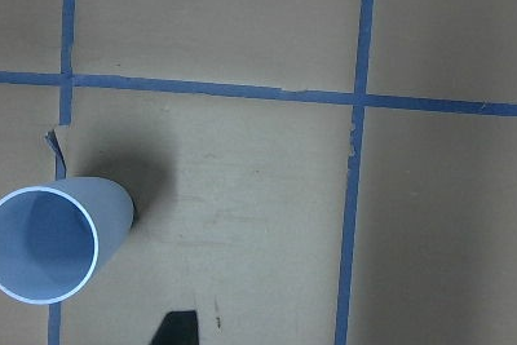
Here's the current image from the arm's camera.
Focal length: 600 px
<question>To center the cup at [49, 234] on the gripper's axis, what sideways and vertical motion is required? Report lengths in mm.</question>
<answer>Left: 233 mm and down: 73 mm</answer>
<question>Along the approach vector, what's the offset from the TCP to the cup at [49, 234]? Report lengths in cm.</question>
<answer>29.8 cm</answer>
